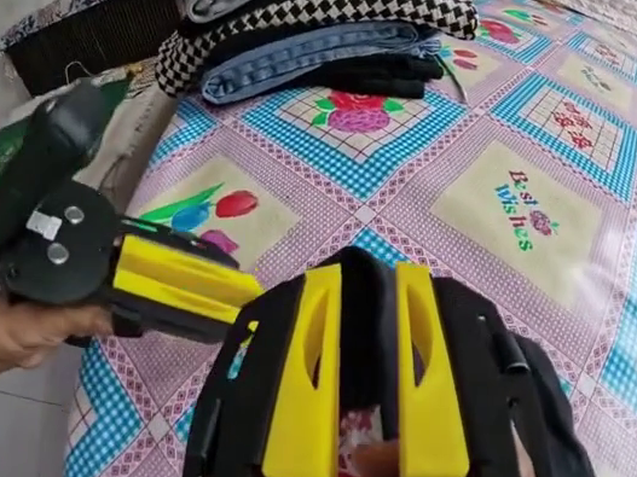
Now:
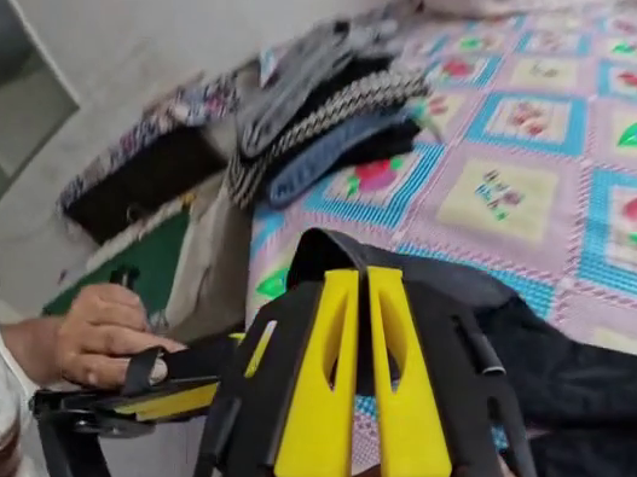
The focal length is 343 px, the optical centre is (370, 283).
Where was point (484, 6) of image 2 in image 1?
out of view
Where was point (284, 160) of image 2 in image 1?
[242, 44]
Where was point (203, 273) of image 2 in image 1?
[115, 161]
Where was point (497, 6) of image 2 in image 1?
out of view
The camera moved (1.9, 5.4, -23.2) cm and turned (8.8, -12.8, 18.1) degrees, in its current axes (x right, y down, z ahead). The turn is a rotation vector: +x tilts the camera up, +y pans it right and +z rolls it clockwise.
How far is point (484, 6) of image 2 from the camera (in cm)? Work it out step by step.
Same point in image 1: out of view, so can't triangulate
Depth ≈ 114.3 cm
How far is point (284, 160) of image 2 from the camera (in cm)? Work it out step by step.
Same point in image 1: (242, 44)
Lens distortion: too large to triangulate
Depth ≈ 64.9 cm
